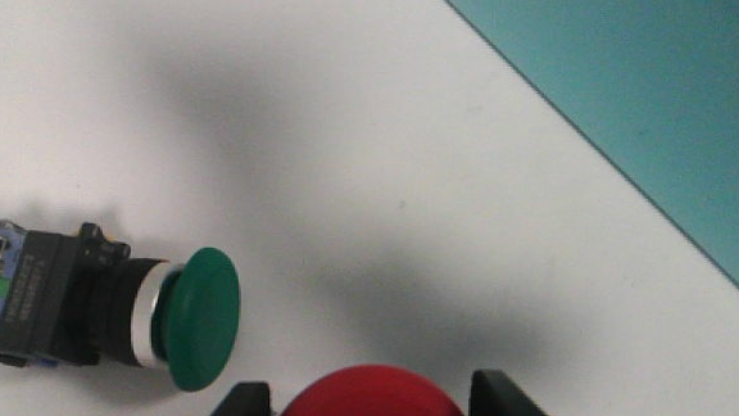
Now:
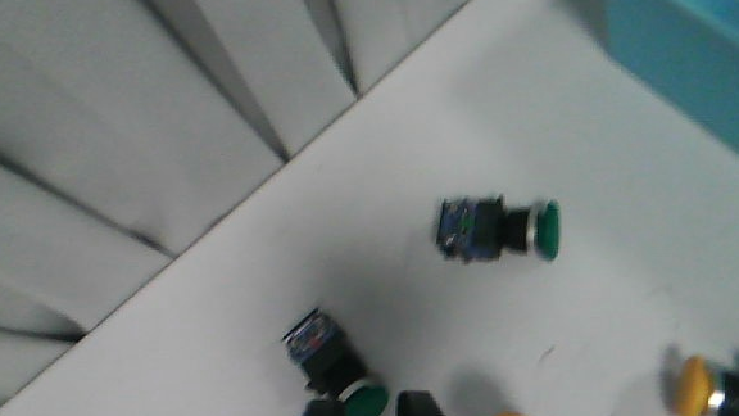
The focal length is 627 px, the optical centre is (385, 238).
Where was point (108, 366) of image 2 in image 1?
out of view
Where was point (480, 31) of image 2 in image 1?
out of view
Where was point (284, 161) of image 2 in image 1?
out of view
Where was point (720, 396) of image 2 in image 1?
out of view
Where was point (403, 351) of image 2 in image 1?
out of view
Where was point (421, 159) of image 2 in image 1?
out of view
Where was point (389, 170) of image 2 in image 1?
out of view
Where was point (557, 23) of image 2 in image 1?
out of view
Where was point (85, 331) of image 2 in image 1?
out of view
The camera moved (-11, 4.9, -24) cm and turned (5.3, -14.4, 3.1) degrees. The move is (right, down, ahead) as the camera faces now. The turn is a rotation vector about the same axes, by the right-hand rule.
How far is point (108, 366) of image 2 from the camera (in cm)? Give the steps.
Match in image 1: out of view, so can't triangulate
Depth by eye ≈ 49.8 cm
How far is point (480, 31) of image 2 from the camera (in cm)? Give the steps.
Match in image 1: out of view, so can't triangulate
Depth by eye ≈ 51.2 cm
